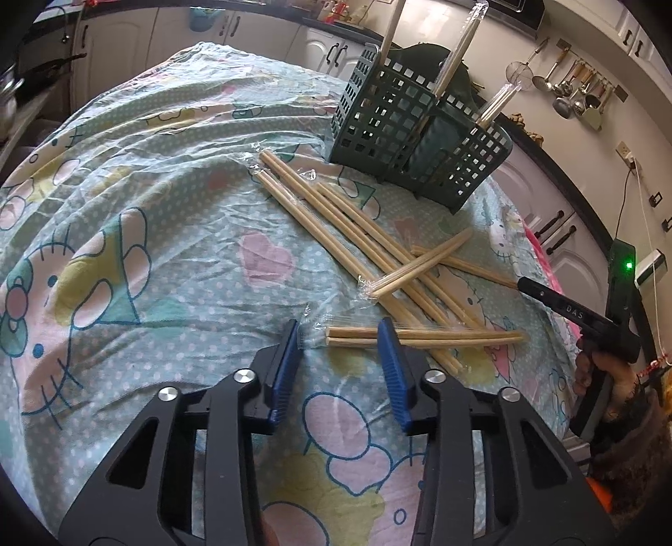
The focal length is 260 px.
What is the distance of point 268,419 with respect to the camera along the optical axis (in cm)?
6.7

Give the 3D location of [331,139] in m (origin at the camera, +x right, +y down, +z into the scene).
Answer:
(-0.004, -0.126, 0.233)

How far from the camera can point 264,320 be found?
0.12m

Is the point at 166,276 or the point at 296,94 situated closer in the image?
the point at 166,276

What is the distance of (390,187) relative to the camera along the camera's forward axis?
9.80 inches

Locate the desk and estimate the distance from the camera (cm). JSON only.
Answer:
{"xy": [125, 177], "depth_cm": 11.6}

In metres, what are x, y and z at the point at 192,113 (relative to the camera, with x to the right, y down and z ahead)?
(-0.140, -0.151, 0.192)

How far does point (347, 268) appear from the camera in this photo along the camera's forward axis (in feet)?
0.51

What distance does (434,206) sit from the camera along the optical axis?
273 mm

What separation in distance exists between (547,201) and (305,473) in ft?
2.71

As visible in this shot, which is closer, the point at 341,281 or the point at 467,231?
the point at 341,281

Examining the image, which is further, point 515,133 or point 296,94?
point 515,133

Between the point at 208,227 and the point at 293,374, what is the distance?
0.09 m

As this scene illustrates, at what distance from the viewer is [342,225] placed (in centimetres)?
17.4

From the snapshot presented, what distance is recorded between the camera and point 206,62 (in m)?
0.32

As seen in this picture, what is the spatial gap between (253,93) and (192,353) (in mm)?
326

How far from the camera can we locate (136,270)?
99 millimetres

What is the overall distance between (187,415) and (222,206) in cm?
12.0
